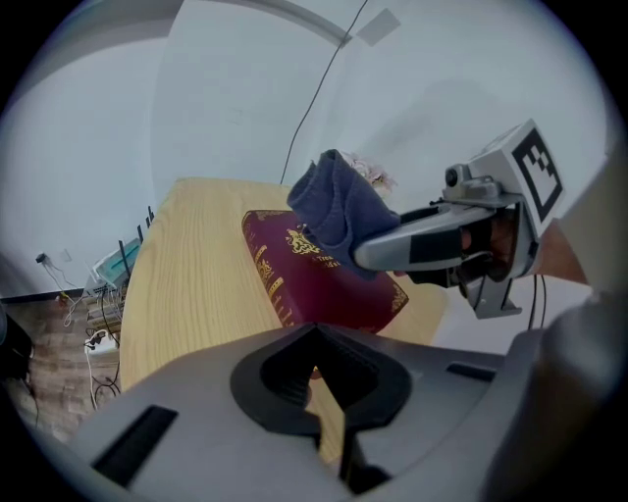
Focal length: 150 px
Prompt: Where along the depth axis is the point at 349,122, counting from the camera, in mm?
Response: roughly 518 mm

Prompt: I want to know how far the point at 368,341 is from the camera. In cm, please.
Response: roughly 7.3 cm

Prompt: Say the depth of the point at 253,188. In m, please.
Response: roughly 0.409 m

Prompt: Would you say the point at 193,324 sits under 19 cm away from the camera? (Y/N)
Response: Y

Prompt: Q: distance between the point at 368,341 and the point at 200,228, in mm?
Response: roughly 271 mm

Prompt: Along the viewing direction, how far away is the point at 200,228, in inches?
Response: roughly 8.2 in

